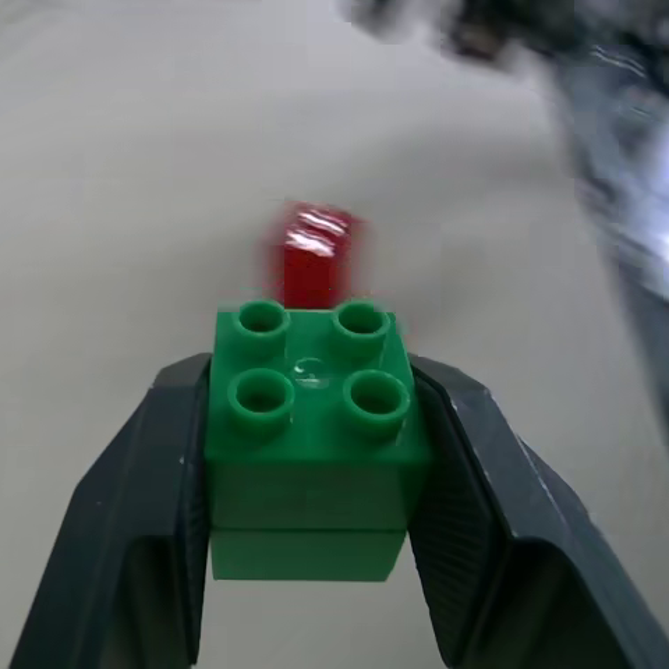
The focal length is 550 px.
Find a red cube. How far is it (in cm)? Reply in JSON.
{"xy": [311, 254], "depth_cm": 21.9}
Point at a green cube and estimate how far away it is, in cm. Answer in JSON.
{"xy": [307, 434], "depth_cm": 7.3}
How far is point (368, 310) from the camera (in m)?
0.085
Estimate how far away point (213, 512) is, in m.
0.079
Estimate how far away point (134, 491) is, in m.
0.061
